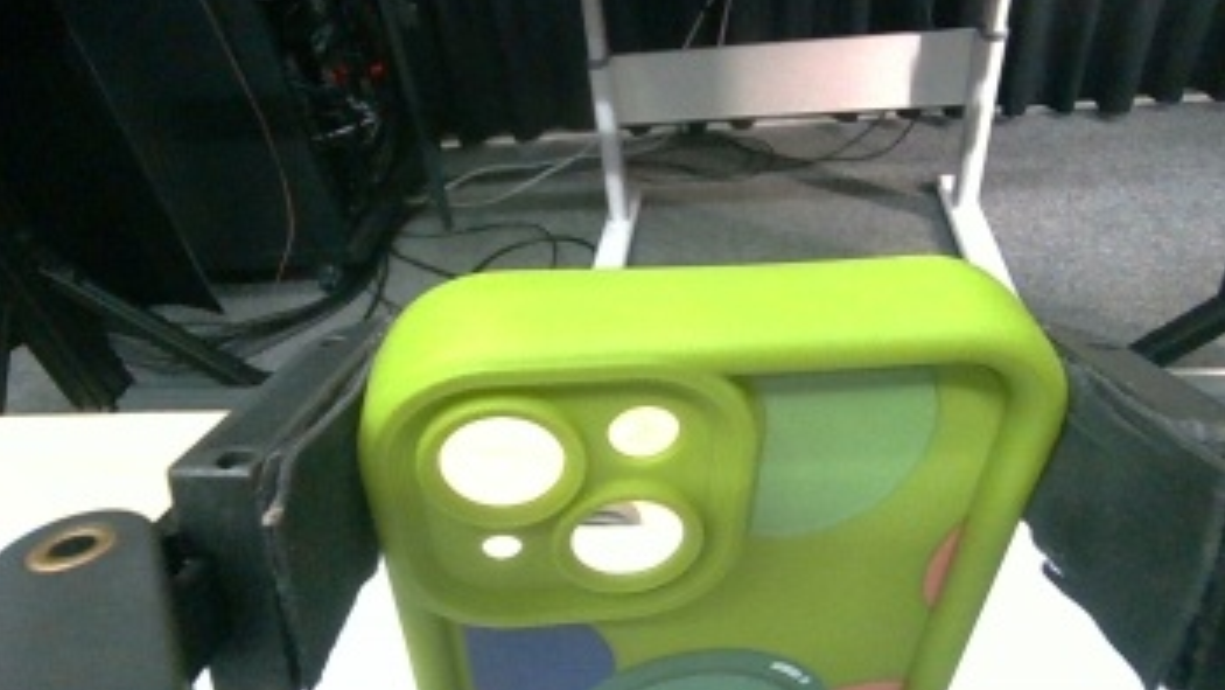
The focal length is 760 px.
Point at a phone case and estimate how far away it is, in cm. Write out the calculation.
Position in the image: (701, 464)
Endpoints: (377, 517), (1028, 494)
Size in the image = sqrt((1028 - 377)**2 + (517 - 494)**2) = 651 px
Physical size ~ 7.0 cm
Depth = focal length * physical size / size in the image = 760 * 7.0 / 651 = 8.2 cm
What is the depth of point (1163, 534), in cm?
7.0
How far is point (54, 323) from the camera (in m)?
1.339
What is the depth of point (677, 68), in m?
1.551
